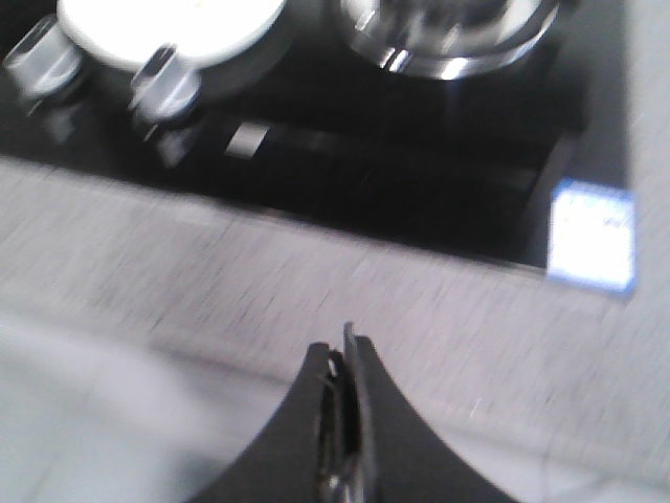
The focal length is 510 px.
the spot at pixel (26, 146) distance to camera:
36 cm.
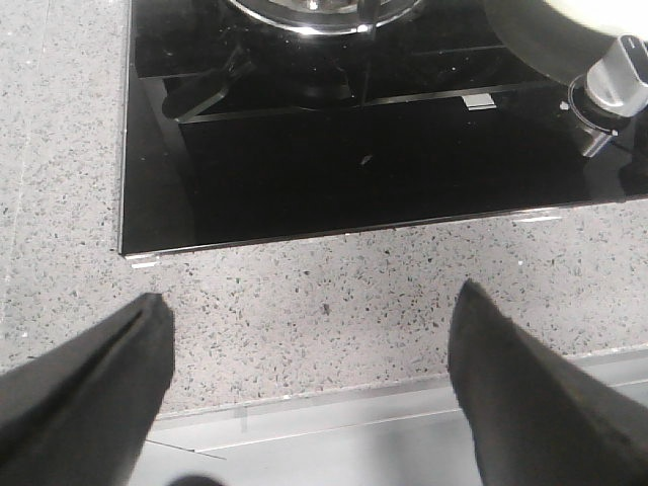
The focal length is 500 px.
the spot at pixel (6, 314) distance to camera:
26 cm.
